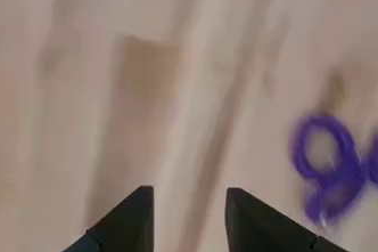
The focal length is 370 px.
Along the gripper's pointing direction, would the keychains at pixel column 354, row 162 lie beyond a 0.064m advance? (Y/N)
Y.
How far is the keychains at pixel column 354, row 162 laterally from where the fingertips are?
Right 13.0cm.
